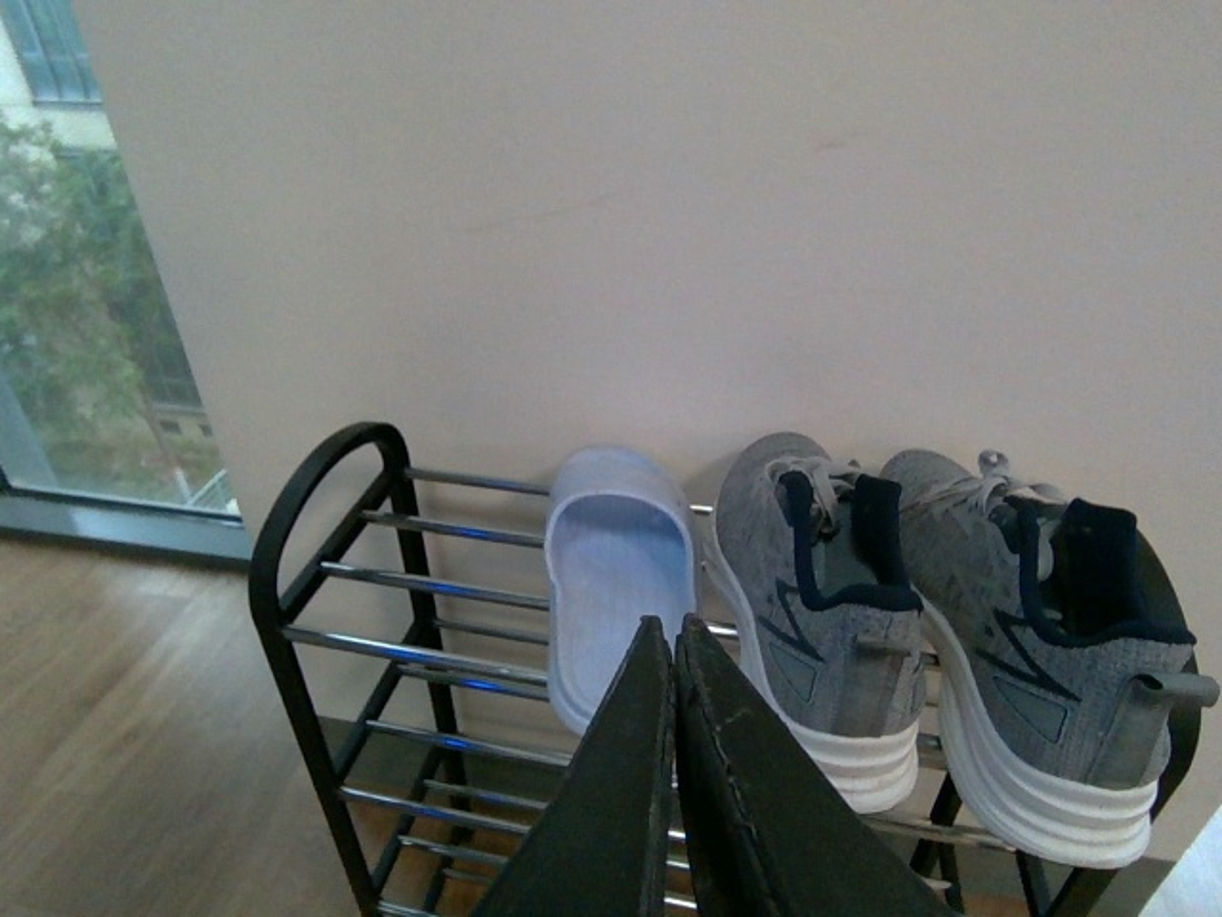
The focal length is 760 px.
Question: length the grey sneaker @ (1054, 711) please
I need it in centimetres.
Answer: 16.7 centimeters.

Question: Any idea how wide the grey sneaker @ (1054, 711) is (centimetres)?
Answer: 10.8 centimeters.

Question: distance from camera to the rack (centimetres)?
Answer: 73.1 centimeters.

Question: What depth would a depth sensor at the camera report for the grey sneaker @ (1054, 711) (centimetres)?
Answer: 30.1 centimeters.

